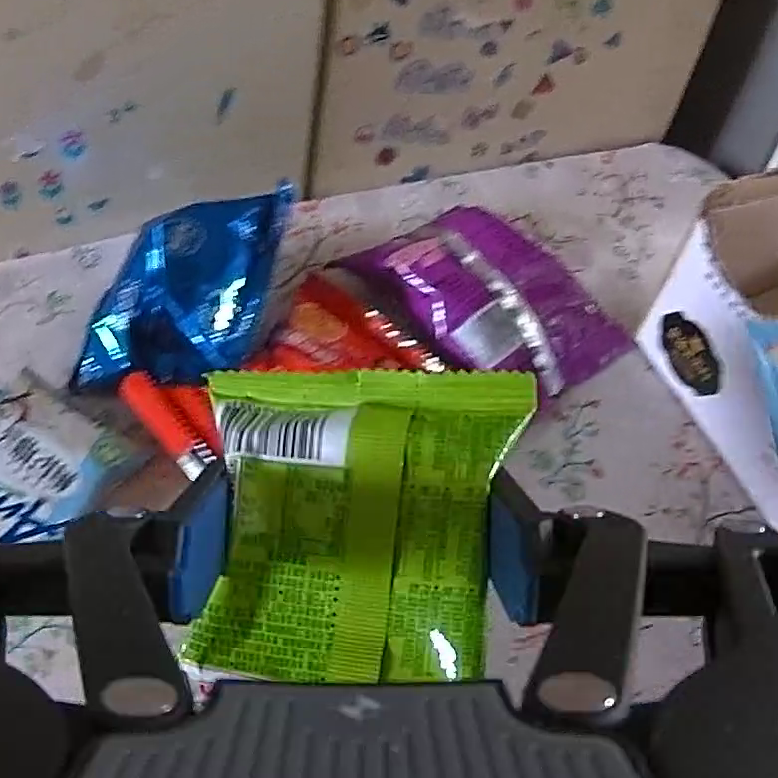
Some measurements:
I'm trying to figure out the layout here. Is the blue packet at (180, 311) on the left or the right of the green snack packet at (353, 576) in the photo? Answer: Left.
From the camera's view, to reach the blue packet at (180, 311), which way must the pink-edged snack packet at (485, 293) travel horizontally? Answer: Left.
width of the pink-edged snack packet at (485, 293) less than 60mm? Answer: No.
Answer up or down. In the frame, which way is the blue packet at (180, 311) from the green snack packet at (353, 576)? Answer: Up.
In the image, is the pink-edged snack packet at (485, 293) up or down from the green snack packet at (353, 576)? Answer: Up.
